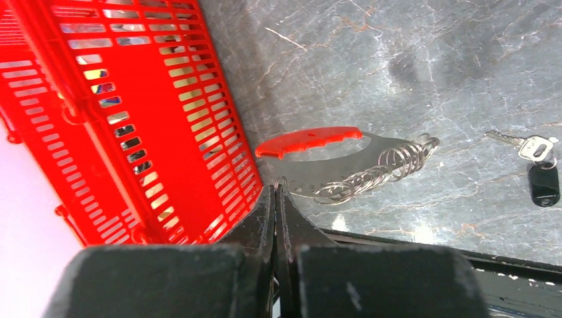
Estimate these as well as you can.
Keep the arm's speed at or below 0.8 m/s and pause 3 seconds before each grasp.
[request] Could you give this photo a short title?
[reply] Gripper above a cluttered grey surface
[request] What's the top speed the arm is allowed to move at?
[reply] The arm may move at up to 0.8 m/s.
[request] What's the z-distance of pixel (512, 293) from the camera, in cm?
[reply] Roughly 35.5cm from the viewpoint.
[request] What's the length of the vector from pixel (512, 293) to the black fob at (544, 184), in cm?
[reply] About 16.2cm.
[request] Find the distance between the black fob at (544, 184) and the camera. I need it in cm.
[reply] 28.4cm, roughly.
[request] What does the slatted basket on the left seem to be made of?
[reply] Red plastic
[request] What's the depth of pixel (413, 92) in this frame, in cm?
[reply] The depth is 32.0cm.
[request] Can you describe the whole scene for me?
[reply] A dark gripper points in from the bottom edge over a grey, marble-patterned surface. A red slatted basket fills the left side, and a curved metal tool with a red handle and many small wire loops lies near the middle. Keys with a black fob rest on the right.
